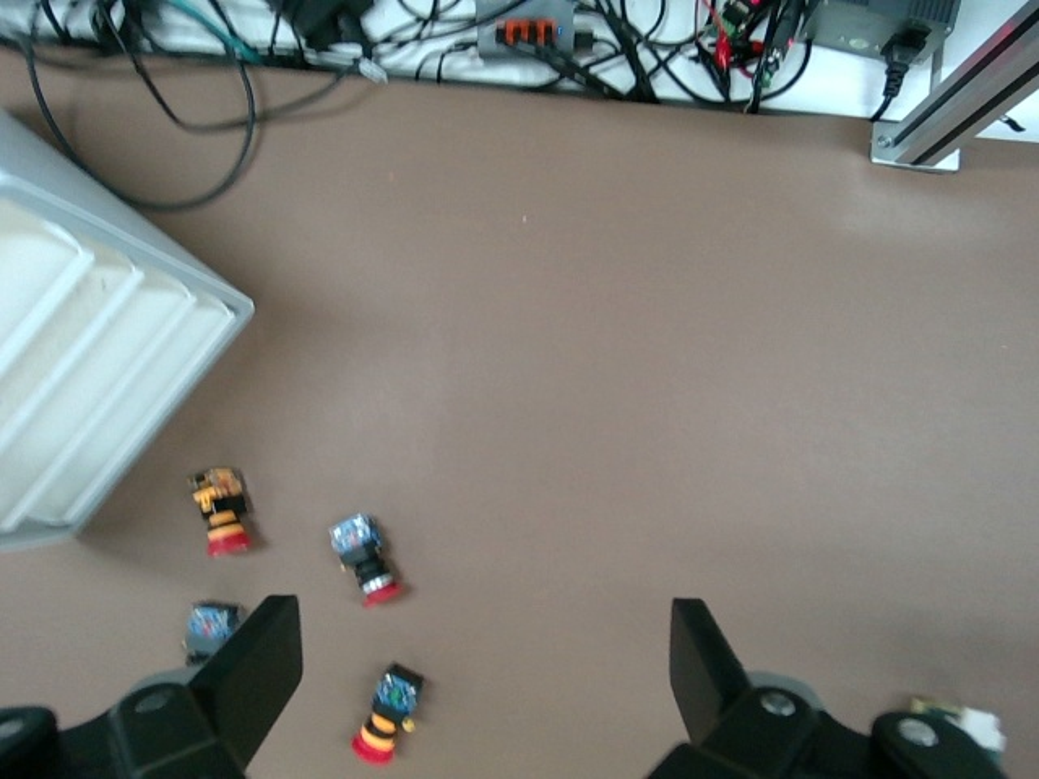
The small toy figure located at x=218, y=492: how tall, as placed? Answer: 1.2 in
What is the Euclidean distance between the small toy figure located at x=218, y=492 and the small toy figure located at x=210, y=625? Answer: 4.7 in
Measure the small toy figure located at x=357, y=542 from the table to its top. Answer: 1.1 in
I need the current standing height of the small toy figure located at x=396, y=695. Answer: 1.1 in
